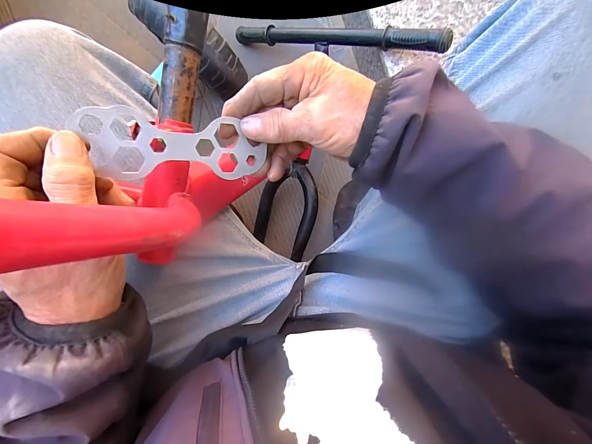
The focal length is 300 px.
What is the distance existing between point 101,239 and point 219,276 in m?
0.184

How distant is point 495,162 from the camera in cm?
18.6

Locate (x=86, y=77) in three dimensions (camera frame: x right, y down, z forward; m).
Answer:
(-0.171, -0.118, 0.245)

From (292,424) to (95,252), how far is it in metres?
0.147

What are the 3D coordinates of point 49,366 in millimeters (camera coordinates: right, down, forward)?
(-128, 75, 155)

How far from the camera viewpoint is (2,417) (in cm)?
15.5

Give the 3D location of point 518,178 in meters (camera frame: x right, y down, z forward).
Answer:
(0.139, -0.027, 0.187)

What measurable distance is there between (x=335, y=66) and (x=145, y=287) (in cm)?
24.6

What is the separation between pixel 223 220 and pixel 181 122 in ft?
0.419

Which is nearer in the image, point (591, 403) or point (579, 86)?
point (591, 403)

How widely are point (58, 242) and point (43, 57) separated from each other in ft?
0.648

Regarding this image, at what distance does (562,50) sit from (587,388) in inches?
9.25

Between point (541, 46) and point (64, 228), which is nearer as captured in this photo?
point (64, 228)

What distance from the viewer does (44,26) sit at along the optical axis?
0.774ft

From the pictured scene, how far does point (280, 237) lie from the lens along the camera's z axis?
1.996ft

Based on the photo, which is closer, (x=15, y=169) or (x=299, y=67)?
(x=15, y=169)

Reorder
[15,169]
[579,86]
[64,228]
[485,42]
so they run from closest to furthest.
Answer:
[64,228] → [15,169] → [579,86] → [485,42]

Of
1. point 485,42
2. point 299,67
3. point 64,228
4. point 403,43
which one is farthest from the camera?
point 403,43

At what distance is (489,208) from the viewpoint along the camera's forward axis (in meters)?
0.198

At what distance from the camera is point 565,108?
0.235 m

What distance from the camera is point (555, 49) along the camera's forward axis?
230mm

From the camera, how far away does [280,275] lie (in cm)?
33.7

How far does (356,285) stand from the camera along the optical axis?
31.6cm
